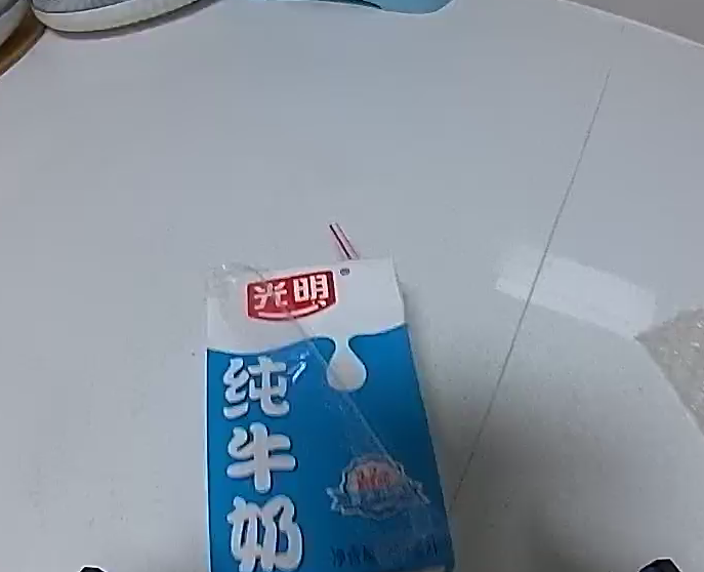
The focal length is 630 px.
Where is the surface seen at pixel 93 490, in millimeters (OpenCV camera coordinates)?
(-94, 70, 204)

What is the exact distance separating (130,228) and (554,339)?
19.6cm

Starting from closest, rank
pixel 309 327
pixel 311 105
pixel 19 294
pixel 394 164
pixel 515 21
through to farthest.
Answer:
pixel 309 327, pixel 19 294, pixel 394 164, pixel 311 105, pixel 515 21

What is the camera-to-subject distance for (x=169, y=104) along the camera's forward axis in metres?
0.35

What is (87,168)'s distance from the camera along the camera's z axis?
319mm

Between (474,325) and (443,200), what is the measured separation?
7.1 centimetres

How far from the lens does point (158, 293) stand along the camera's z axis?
10.18 inches

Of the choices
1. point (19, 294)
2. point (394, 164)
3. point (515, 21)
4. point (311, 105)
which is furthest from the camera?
point (515, 21)

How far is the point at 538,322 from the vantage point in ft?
0.79

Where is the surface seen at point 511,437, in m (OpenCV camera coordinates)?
(0.056, 0.052, 0.209)

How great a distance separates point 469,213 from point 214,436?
6.30 inches

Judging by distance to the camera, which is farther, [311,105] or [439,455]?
[311,105]

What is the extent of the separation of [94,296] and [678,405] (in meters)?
0.24

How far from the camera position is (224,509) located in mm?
155

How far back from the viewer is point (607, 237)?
0.879ft

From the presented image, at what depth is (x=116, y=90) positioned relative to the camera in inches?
14.49

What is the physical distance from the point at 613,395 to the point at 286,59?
0.902ft

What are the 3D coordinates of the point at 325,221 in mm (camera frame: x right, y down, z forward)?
(-12, -29, 279)

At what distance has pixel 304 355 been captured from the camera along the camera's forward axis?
0.19 meters

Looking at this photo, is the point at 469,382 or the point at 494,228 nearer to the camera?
the point at 469,382

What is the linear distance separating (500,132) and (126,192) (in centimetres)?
19.2

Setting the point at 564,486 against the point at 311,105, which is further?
the point at 311,105

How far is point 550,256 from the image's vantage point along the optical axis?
261 millimetres
